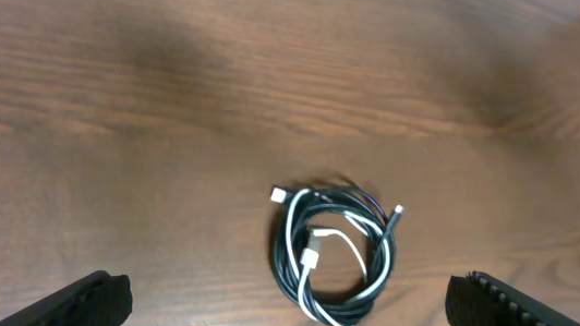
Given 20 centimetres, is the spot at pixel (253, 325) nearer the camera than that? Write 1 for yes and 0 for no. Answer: 0
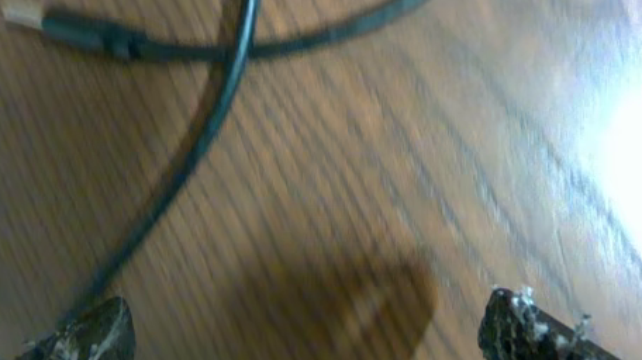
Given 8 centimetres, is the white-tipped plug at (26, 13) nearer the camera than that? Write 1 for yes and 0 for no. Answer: 0
